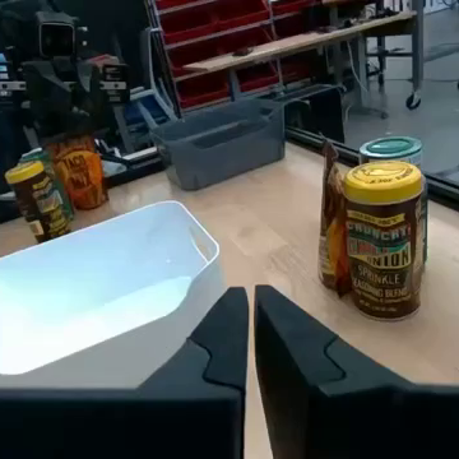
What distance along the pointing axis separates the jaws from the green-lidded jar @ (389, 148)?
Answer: 0.219 metres.
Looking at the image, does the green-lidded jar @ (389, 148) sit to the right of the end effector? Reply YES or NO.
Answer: YES.
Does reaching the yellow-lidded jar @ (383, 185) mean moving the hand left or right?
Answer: Right.
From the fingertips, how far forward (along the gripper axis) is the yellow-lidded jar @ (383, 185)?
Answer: 0.156 metres.
